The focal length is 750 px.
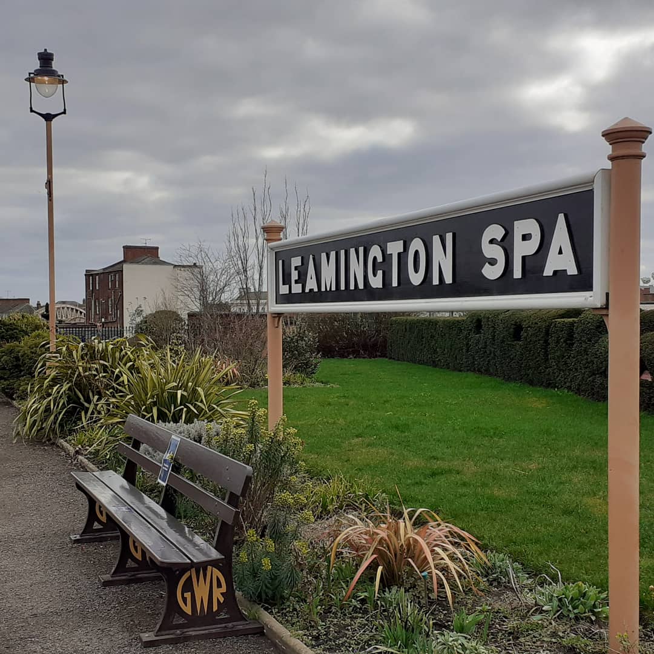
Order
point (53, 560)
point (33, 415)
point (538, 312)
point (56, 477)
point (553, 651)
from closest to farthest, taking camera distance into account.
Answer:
point (553, 651) < point (53, 560) < point (56, 477) < point (33, 415) < point (538, 312)

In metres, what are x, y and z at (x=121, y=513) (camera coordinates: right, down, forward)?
(-1.31, 1.19, 4.77)

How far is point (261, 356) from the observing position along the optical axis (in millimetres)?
16438

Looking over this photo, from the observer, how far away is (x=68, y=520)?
637 centimetres

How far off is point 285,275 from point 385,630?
120 inches

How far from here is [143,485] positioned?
7.10 meters

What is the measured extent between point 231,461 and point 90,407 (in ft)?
20.1

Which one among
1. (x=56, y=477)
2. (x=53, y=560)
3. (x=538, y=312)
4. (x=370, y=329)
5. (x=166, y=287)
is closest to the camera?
(x=53, y=560)

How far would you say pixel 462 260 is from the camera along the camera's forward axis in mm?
3834

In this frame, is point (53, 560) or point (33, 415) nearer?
point (53, 560)

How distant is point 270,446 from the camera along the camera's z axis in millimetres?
5020

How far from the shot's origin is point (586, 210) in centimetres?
314

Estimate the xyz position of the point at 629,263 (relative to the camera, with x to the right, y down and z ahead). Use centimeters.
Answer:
(121, -25, 300)

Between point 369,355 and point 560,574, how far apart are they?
21756mm

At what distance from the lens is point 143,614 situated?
169 inches

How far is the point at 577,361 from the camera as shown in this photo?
43.2ft

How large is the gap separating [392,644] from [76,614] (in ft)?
6.30

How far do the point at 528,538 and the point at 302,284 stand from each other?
2444mm

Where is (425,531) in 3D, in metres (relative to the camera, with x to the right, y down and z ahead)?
(0.59, 1.23, 4.52)

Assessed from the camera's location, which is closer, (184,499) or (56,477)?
(184,499)

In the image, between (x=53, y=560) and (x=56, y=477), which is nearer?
(x=53, y=560)

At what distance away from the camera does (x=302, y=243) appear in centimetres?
564

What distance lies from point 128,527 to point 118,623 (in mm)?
527
